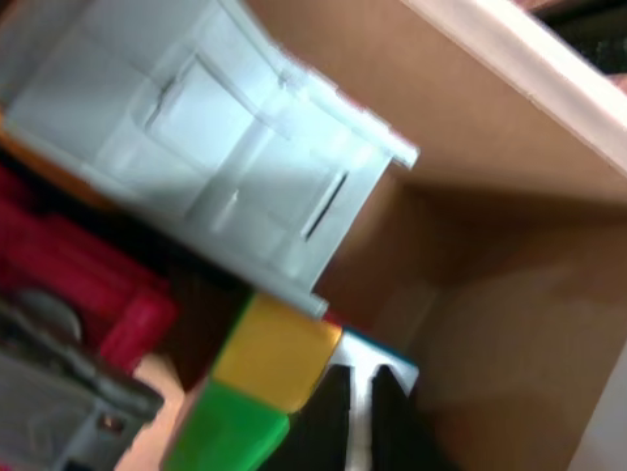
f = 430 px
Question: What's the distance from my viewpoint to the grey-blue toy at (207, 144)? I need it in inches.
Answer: 3.4 inches

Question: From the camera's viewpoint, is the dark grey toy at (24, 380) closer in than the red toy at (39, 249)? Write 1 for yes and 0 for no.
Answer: 1

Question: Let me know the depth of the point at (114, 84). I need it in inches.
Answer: 3.1 inches

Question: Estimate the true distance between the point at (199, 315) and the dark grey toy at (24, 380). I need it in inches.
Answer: 2.8 inches

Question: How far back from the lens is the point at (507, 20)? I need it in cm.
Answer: 6.2 centimeters

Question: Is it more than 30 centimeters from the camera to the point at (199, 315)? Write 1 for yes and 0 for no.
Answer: 0

